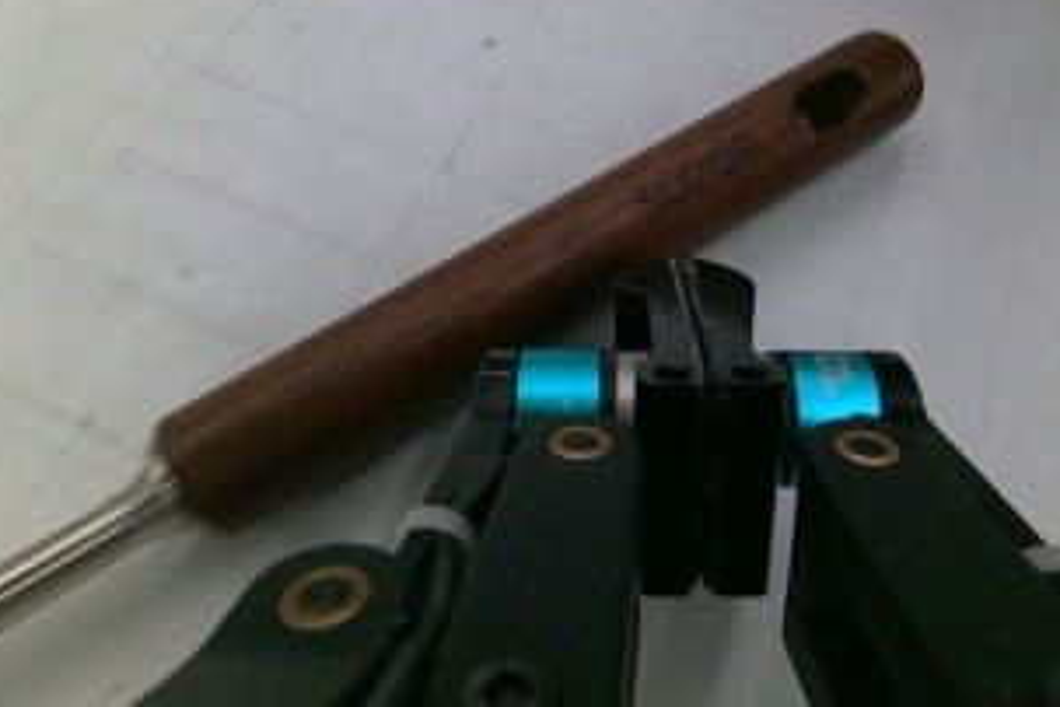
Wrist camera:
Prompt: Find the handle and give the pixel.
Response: (x=564, y=267)

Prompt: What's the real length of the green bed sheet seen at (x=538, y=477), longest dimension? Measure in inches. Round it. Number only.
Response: no green bed sheet visible

